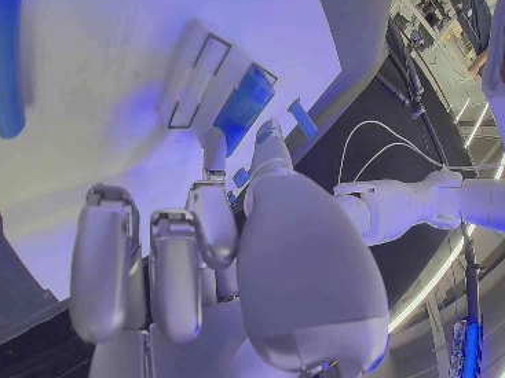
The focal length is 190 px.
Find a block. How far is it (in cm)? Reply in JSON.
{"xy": [245, 105], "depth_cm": 12.2}
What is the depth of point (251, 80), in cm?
11.3
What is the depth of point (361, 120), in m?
0.603
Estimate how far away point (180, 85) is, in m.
0.095
